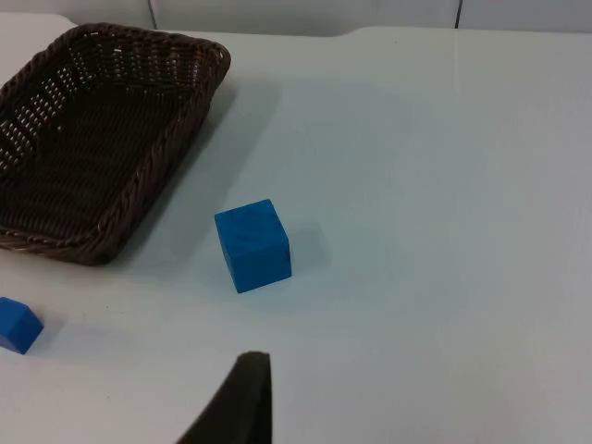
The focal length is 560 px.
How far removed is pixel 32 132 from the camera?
0.58 meters

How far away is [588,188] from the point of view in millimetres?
535

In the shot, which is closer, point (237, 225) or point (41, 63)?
point (237, 225)

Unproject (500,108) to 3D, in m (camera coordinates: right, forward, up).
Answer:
(0.223, 0.616, 0.140)

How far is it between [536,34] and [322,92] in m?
0.29

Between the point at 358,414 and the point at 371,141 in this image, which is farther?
the point at 371,141

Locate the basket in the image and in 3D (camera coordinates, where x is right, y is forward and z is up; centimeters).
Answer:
(140, 177), at (-13.2, 48.3, 5.2)

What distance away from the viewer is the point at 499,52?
2.245 ft

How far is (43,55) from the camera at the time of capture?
1.919 ft

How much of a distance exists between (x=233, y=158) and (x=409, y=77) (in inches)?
9.30

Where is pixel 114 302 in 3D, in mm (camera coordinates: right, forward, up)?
(-151, 472, -54)

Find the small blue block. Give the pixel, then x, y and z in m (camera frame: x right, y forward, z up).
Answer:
[18, 324], at (-0.208, 0.430, -0.065)

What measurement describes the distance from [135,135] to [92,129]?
0.05 m

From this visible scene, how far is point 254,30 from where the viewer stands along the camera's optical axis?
766 mm

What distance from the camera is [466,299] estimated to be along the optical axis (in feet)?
1.51

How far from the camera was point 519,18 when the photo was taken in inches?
27.72

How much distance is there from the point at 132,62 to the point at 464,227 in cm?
39.6

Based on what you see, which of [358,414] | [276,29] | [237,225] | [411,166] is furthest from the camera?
[276,29]

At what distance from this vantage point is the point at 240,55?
70.3 cm
